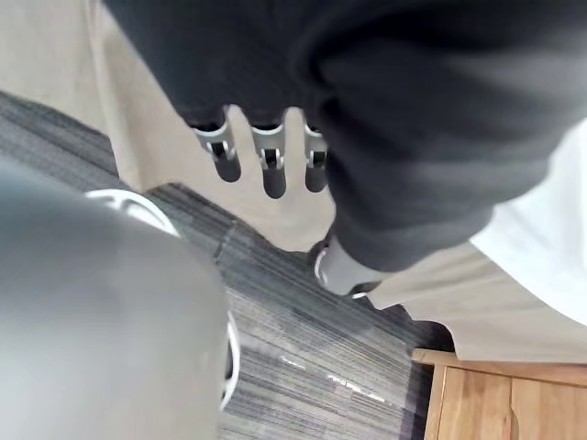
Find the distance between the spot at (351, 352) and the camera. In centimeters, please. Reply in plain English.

The spot at (351, 352) appears at a camera distance of 68.5 cm.

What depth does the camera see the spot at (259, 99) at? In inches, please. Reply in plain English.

The range from the camera to the spot at (259, 99) is 2.9 in.

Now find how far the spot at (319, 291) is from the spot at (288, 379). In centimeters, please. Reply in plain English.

The distance of the spot at (288, 379) from the spot at (319, 291) is about 20.2 cm.

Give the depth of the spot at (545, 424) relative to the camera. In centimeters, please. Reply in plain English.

The distance between the lens and the spot at (545, 424) is 48.7 cm.

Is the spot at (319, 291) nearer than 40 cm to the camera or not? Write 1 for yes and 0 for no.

0

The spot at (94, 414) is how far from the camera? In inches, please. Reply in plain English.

Measured from the camera, the spot at (94, 414) is 2.8 in away.

